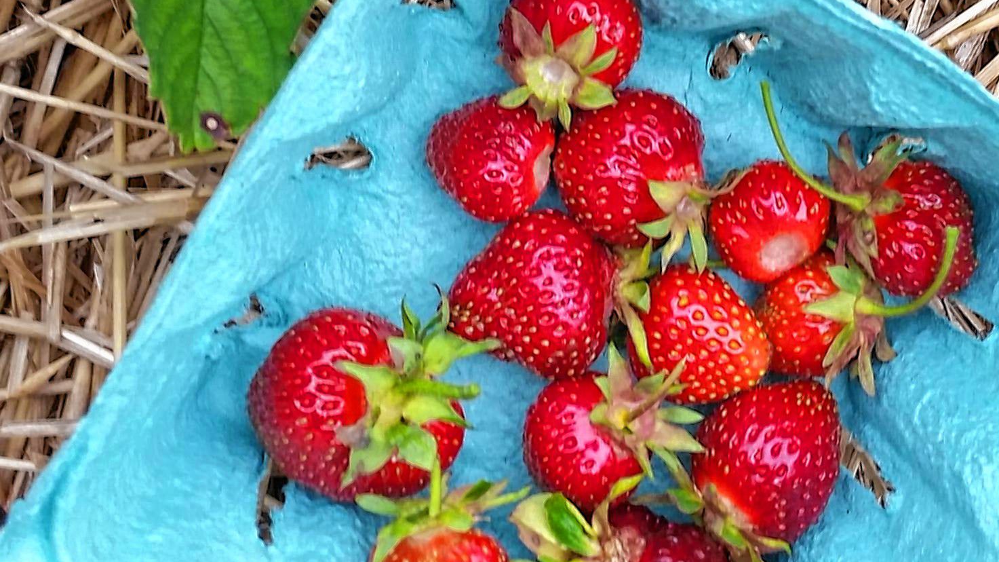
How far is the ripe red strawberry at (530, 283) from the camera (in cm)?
25.7
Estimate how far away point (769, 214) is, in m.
0.263
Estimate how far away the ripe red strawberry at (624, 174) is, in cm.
25.8
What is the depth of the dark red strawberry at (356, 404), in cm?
24.5
